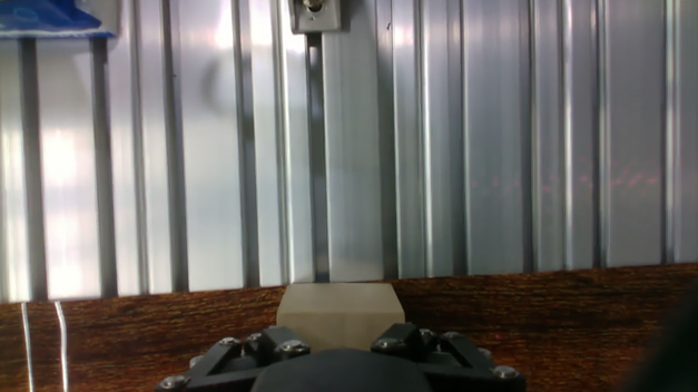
Prompt: how far away is the spot at pixel <12, 114> from the board near <569, 320>
Use millimetres. Digits only.
Response: 335

Prompt: How far into the scene is the board near <569, 320>, counting from the camera (millimetres)? Digits only.
Response: 291

Prompt: The spot at pixel <295, 164> from the spot at pixel <571, 223>, distance (millimetres)? Digits only.
Response: 162

Prompt: From the camera, how far is the spot at pixel <12, 114> (millimetres)? Digits only.
Response: 281

Prompt: what is distance between the spot at pixel <558, 204> and the spot at pixel <20, 195>
Use millimetres. Digits only.
Response: 305

Prompt: Depth reading at the spot at pixel <295, 164> (millimetres)? Digits only.
Response: 287

